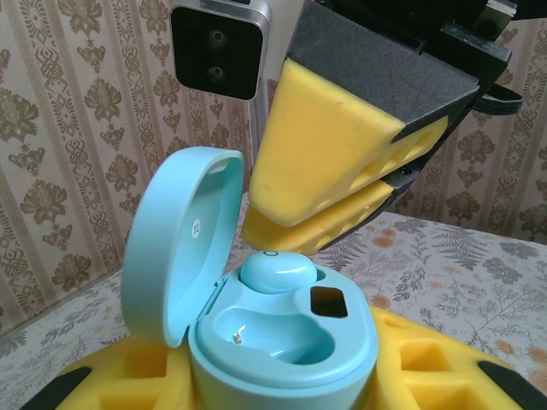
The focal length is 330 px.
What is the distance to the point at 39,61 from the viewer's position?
482 mm

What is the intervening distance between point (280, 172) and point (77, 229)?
0.605 m

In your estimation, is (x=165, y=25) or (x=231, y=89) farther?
(x=165, y=25)

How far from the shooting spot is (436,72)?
0.302ft

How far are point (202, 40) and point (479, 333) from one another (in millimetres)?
502

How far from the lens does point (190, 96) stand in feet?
2.410

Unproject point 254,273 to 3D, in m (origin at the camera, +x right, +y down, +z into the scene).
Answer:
(-0.006, 0.017, 0.085)

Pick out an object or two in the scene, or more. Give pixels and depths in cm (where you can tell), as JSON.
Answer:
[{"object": "teal earbud", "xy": [276, 272], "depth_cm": 8.5}, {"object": "teal charging case", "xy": [281, 362]}]

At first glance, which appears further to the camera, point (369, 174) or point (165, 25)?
point (165, 25)

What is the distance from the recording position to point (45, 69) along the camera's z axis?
0.490 meters

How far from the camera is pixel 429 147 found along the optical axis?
11.0cm

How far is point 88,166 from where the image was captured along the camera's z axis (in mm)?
574

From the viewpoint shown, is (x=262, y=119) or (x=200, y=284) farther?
(x=262, y=119)

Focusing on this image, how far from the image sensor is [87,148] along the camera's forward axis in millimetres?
566

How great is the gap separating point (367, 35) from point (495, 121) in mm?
696

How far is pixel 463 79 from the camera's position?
92mm

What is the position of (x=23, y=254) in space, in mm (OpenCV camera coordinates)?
(-394, 77, 513)
